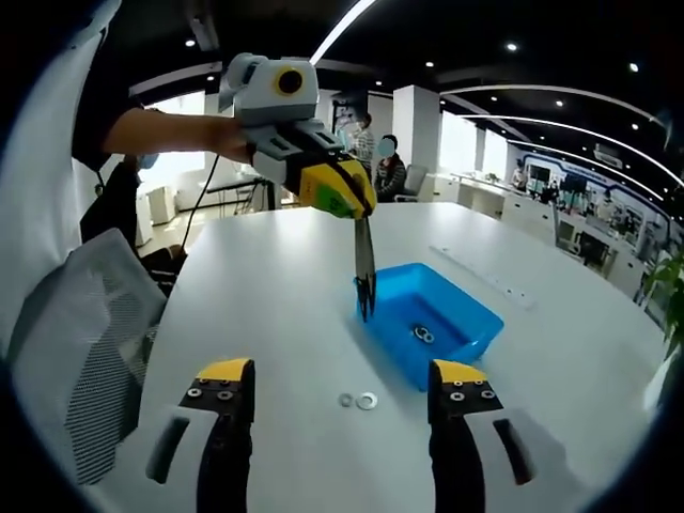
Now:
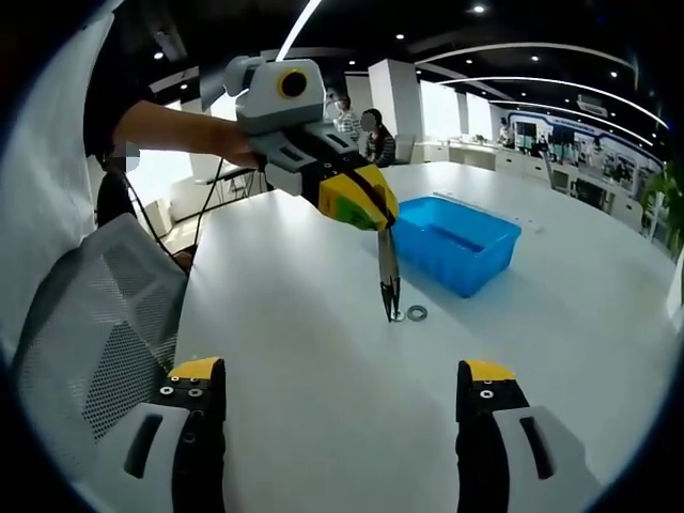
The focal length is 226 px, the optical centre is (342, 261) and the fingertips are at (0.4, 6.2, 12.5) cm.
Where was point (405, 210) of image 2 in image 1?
[388, 277]
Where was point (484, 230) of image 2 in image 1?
[466, 315]
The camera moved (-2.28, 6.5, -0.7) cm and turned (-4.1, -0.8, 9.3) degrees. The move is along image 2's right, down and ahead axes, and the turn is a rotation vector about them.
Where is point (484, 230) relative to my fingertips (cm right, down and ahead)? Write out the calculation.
In image 1: (466, 315)
Lens distortion: too large to triangulate
Depth ~ 26.5 cm
Right of the camera ~ 19.5 cm
Down from the camera ~ -4.3 cm
Offset = (right, down, depth) - fingertips = (19.5, -4.3, 26.5) - (0.4, 6.2, 12.5) = (19.1, -10.5, 14.0) cm
Between the fingers? no
